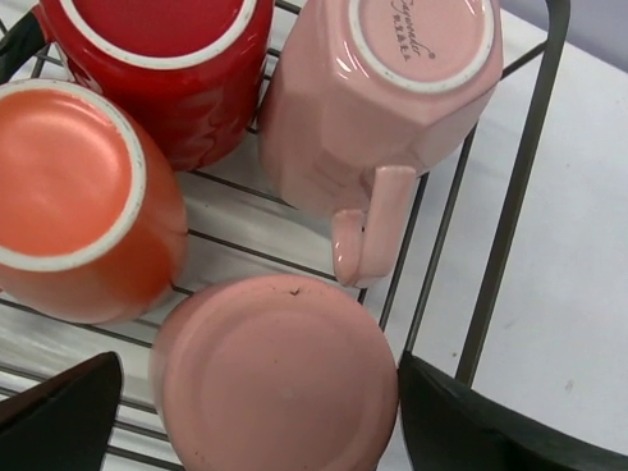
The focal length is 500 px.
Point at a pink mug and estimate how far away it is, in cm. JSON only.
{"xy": [383, 83], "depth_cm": 15.3}
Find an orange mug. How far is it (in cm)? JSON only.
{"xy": [62, 197], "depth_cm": 14.5}
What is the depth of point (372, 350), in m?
0.130
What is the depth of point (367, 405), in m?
0.128
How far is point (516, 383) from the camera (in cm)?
30.1
